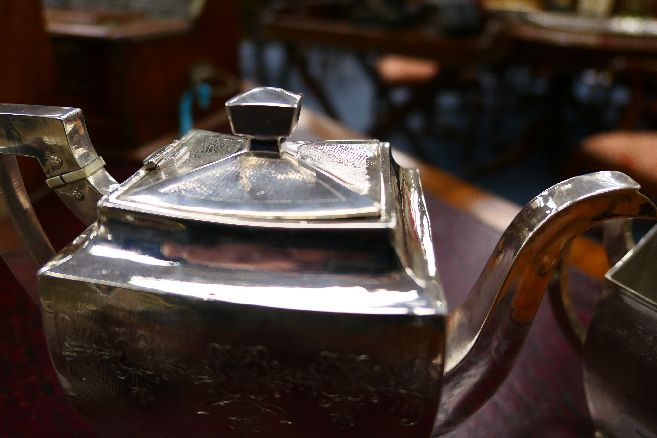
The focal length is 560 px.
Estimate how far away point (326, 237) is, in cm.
18.3
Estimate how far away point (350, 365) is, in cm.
17.9
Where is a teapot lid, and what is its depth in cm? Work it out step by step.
Pixel: (260, 170)
Edges: (110, 194), (388, 168)
Span in the image = sqrt((388 - 110)^2 + (194 - 168)^2) = 279 px
Physical span: about 9.8 cm
Distance from the camera = focal length * physical span / span in the image = 560 * 9.8 / 279 = 19.7 cm
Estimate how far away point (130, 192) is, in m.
0.20
